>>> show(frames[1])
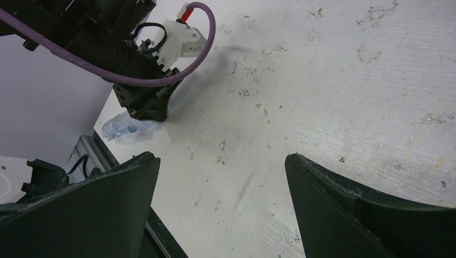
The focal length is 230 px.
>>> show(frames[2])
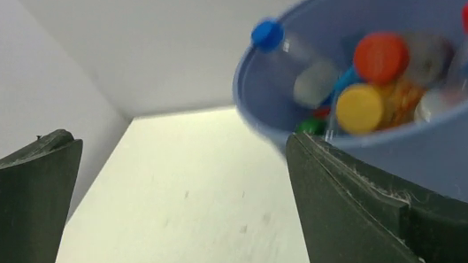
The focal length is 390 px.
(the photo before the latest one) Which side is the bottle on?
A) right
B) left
B
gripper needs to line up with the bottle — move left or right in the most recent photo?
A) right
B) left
A
